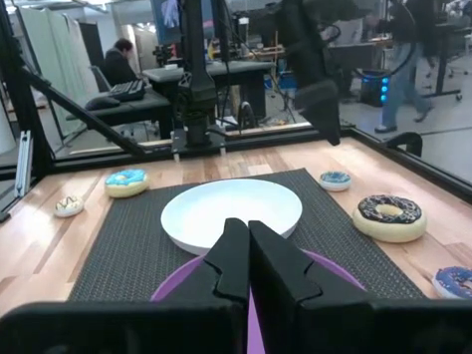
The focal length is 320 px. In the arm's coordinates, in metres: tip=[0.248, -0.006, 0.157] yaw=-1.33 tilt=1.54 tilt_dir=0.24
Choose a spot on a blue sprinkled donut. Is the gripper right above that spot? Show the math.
Blue sprinkled donut: at (459, 282)
Where the gripper would land: below the image
Gap right in the image: about 0.206 m
Gap up in the image: about 0.145 m
Image right, in the arm's axes = (cos(yaw), sin(yaw)) = (cos(-1.33), sin(-1.33)) = (0.238, -0.971)
Image up, in the arm's axes = (-sin(yaw), cos(yaw)) = (0.971, 0.238)
Move = gap right * image right + gap up * image up = 0.206 * (0.238, -0.971) + 0.145 * (0.971, 0.238) = (0.190, -0.166) m
Goal = tip + move = (0.248, -0.006) + (0.190, -0.166) = (0.438, -0.172) m
Distance to move = sqrt(0.190^2 + (-0.166)^2) = 0.252 m
Lined up (within 0.02 m)? 0.252 >= 0.02, so no
